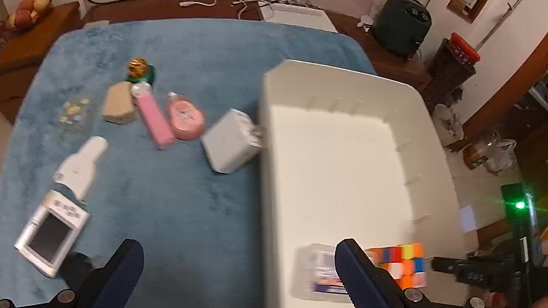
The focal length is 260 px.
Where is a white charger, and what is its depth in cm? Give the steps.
Pixel: (232, 142)
Endpoints: (210, 162), (252, 122)
Span in pixels = √((252 - 210)² + (162 - 122)²) = 58 px
Physical span ≈ 6.8 cm
Depth = focal length · physical span / span in pixels = 260 · 6.8 / 58 = 30.5 cm
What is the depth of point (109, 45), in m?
0.391
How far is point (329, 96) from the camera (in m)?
0.337
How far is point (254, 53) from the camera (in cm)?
41.0
